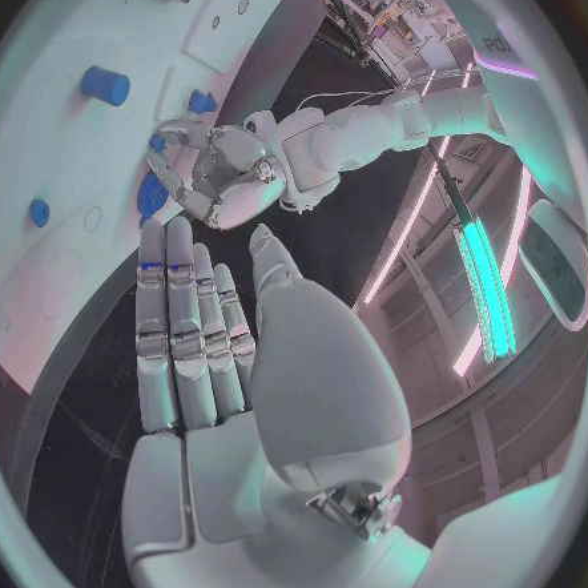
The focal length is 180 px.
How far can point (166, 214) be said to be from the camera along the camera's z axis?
0.905 feet

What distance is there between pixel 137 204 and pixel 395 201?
1274 millimetres

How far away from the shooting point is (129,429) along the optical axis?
42.6 cm

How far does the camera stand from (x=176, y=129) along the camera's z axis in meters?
0.146

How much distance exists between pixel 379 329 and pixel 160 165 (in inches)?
112.45

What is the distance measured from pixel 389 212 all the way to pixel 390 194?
90mm

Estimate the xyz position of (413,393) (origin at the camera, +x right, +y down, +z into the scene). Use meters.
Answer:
(1.583, 1.017, 1.936)

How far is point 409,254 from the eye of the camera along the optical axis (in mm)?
2354

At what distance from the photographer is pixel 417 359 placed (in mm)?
2119

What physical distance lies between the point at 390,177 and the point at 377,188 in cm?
12.6

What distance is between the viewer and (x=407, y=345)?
7.685ft

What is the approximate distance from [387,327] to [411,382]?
32.07 inches

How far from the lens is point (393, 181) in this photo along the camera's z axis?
3.175ft

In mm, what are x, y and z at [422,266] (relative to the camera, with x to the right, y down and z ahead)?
(1937, -337, 2320)

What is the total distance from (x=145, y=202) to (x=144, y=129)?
0.267ft

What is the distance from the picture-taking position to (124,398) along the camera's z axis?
0.452 metres

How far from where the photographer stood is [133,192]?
0.152 meters

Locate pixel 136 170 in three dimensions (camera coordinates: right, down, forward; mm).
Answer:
(-180, -118, 139)
